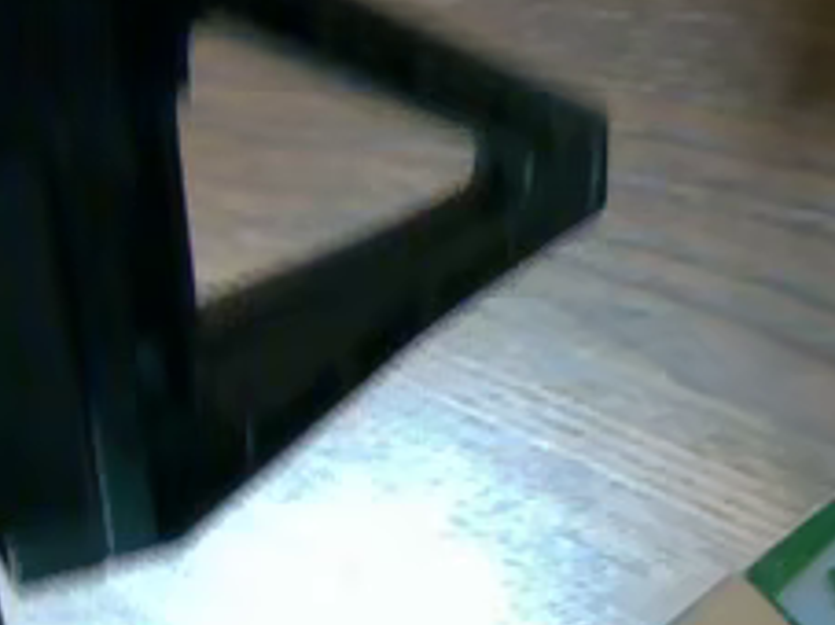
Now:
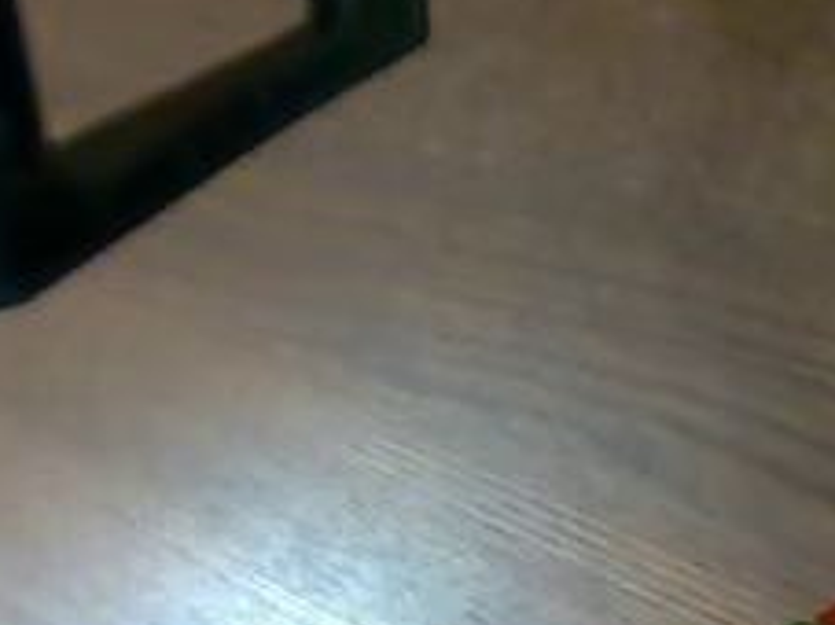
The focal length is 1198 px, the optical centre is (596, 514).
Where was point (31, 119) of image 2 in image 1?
moved
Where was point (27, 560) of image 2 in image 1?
hidden
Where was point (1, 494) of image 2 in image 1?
out of view
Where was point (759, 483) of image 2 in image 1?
[754, 350]
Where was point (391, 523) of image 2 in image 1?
[369, 421]
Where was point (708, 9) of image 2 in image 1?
out of view
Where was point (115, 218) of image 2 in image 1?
moved
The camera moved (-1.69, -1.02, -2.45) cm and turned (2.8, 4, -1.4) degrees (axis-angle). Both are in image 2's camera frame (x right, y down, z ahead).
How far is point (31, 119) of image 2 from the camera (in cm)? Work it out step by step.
Same point in image 1: it moved, so can't triangulate
Depth ≈ 13.9 cm
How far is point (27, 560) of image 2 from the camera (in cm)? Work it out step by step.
Same point in image 1: hidden, so can't triangulate
Depth ≈ 32.9 cm
